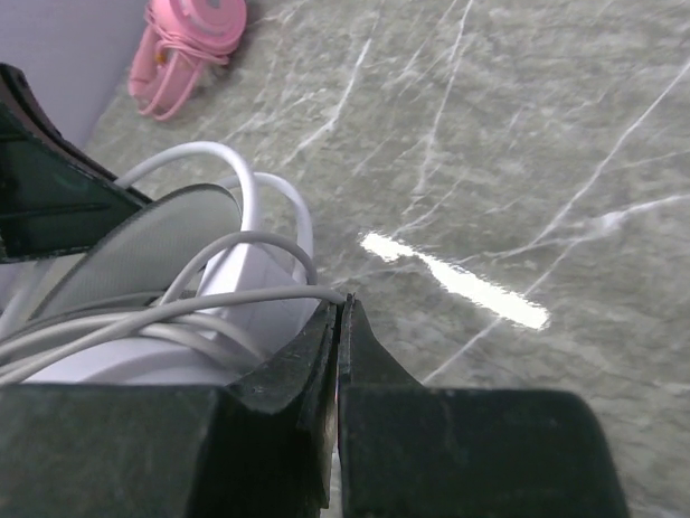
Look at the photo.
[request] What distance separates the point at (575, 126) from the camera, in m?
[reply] Somewhere near 0.305 m.
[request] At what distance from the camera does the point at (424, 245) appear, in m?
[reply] Approximately 0.343 m.
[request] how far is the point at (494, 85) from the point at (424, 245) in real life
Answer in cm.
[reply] Somewhere around 14.2 cm.
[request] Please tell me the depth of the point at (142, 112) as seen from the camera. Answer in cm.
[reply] The point at (142, 112) sits about 56.8 cm away.
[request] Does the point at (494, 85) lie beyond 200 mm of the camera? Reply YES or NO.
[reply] YES
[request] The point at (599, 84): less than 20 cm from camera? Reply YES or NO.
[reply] NO
